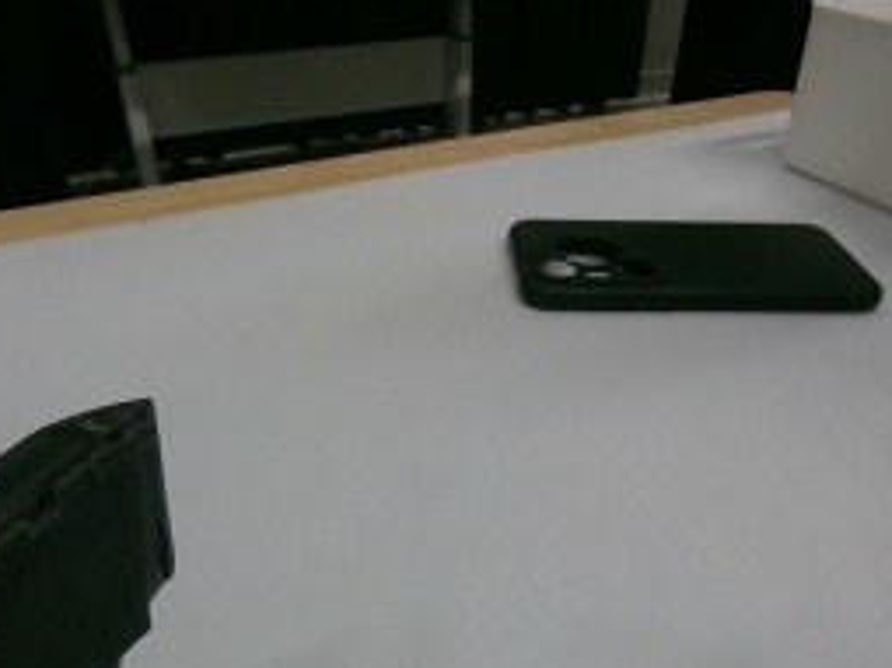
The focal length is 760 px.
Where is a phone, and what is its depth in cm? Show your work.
Position in the image: (596, 264)
Edges: (515, 265), (862, 265)
Apparent size = 862 − 515 = 347 px
Actual size ≈ 16.3 cm
Depth = focal length × actual size / apparent size = 760 × 16.3 / 347 = 35.7 cm
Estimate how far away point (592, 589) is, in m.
0.208
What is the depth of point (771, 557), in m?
0.220
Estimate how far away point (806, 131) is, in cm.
45.7
